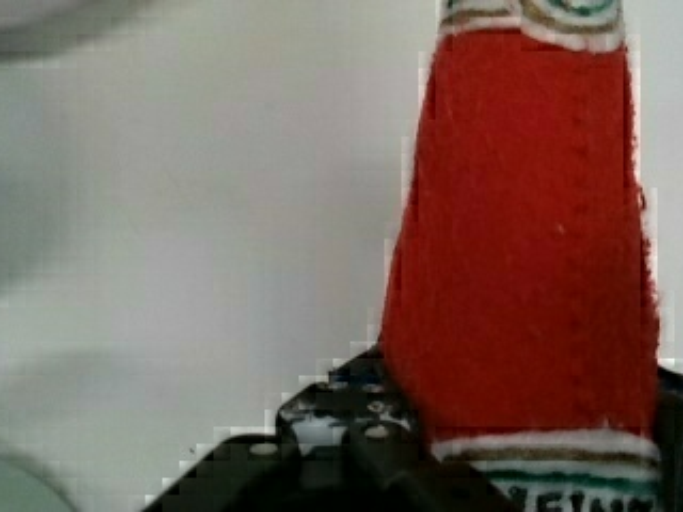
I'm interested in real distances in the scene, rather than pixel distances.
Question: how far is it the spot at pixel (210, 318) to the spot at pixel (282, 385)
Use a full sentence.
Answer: The segment joining the spot at pixel (210, 318) and the spot at pixel (282, 385) has a length of 36 millimeters.

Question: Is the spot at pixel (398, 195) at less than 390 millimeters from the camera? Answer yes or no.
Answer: Yes

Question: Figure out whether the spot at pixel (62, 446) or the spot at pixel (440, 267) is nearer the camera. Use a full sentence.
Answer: Looking at the spot at pixel (440, 267) and the spot at pixel (62, 446), the camera sits closer to the spot at pixel (440, 267).

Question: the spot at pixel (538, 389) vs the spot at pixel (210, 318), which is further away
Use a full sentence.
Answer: Of the spot at pixel (538, 389) and the spot at pixel (210, 318), the more remote from the camera is the spot at pixel (210, 318).

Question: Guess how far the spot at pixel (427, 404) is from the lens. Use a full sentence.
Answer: The image puts the spot at pixel (427, 404) at a depth of 139 millimeters.

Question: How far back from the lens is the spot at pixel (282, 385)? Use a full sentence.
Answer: The range from the camera to the spot at pixel (282, 385) is 238 millimeters.

